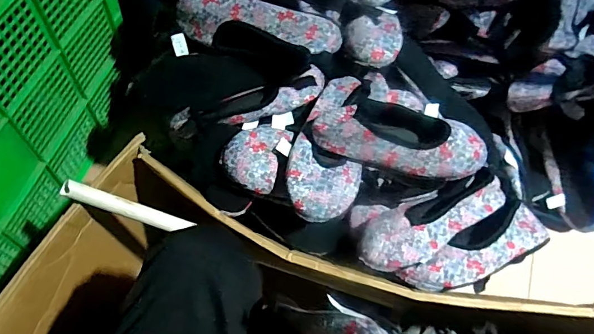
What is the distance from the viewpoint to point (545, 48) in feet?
2.53

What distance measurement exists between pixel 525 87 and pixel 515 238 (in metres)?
0.28

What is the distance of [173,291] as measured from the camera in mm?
402

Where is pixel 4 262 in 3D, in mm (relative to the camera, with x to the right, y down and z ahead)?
(-529, 171, 733)

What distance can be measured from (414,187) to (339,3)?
0.31 meters

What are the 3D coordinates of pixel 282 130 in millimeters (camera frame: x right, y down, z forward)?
(-24, -57, 657)

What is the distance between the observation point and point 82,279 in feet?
2.17

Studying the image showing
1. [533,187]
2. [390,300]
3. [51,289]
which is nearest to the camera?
[51,289]

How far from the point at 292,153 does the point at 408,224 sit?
0.19 meters

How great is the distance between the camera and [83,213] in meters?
0.61

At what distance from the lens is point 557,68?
79.6cm

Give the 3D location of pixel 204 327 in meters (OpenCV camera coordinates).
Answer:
(-0.087, 0.148, 0.395)

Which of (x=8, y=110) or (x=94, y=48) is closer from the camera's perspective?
(x=8, y=110)

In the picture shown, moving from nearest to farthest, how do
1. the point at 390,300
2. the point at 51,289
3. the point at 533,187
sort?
1. the point at 51,289
2. the point at 390,300
3. the point at 533,187

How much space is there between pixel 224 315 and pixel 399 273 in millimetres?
314

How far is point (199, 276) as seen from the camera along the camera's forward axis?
1.336ft

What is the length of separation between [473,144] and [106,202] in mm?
530

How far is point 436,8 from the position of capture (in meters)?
0.78

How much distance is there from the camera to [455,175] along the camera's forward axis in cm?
64.2

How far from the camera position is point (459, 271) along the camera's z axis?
629mm

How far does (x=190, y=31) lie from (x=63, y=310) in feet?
1.57

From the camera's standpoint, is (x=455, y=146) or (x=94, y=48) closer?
(x=455, y=146)
